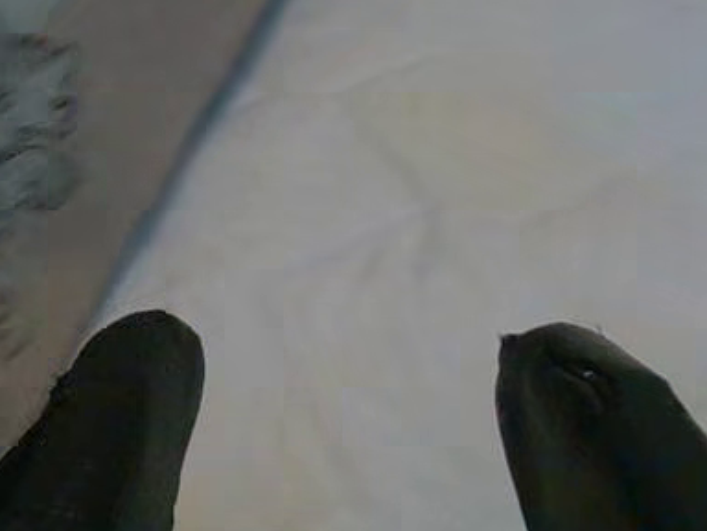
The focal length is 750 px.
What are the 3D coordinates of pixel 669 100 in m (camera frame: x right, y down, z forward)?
(0.137, -0.072, 0.343)

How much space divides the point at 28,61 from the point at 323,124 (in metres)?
0.154

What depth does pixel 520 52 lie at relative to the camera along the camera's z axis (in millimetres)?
371

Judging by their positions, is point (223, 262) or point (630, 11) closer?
point (223, 262)

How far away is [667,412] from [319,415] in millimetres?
175

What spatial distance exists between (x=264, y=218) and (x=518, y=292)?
0.338 ft

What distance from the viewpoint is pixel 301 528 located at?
8.72 inches

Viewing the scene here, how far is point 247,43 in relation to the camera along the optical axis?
1.270 feet

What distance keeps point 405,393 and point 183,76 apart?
0.154 metres

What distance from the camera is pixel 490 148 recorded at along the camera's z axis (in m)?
0.325

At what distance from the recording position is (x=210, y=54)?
0.323 meters

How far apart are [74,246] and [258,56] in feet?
0.597

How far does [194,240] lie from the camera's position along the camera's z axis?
0.294 metres

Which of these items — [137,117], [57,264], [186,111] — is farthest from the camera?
[186,111]

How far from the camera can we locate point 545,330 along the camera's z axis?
99 mm

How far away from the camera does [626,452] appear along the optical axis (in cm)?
7.1

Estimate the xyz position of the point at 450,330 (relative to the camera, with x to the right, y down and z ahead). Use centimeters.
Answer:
(3.3, 2.3, 26.3)

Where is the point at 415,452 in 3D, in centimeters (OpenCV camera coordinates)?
(1.9, 5.9, 23.5)

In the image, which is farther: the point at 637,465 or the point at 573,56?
the point at 573,56

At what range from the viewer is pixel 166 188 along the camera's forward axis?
31.3 centimetres

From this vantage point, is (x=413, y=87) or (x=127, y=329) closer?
(x=127, y=329)

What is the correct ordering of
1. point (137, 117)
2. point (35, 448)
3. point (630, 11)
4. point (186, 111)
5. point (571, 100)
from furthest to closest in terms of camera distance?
point (630, 11)
point (571, 100)
point (186, 111)
point (137, 117)
point (35, 448)
